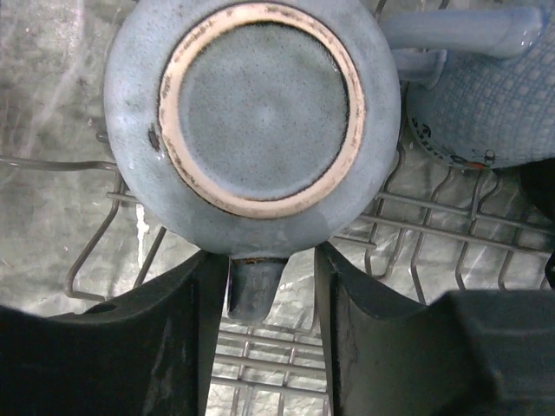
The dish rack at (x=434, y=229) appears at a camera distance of 201 millimeters.
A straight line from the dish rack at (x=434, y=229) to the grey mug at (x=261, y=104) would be 152 millimeters long.
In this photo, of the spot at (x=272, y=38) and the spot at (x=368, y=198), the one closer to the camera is the spot at (x=272, y=38).
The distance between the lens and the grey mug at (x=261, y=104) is 88 millimeters.
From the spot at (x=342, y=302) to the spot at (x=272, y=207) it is 31 millimeters.
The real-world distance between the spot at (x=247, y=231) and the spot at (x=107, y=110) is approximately 50 millimeters.
